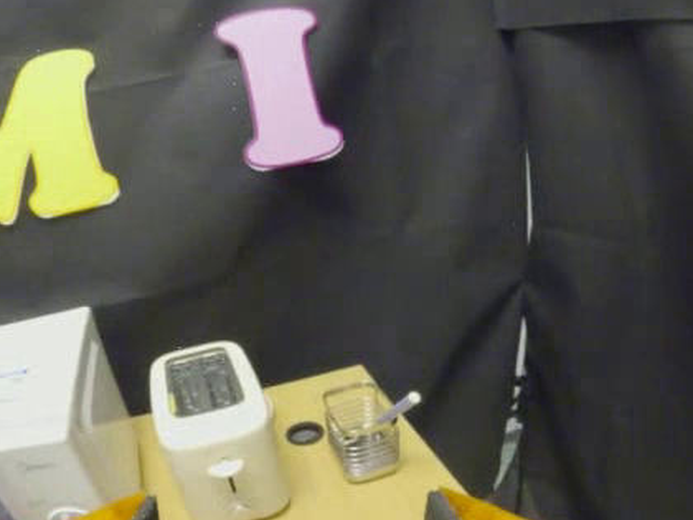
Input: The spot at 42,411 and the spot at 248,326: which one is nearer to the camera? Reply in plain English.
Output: The spot at 42,411, I think.
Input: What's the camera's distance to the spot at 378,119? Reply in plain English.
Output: The depth is 92.6 cm.
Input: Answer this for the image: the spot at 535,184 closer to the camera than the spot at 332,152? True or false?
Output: False
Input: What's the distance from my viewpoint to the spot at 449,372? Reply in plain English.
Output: Around 111.7 cm.
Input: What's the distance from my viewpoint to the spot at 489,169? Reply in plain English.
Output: Its depth is about 100.7 cm.
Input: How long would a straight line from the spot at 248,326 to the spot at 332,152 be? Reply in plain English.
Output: About 37.6 cm, straight-line.
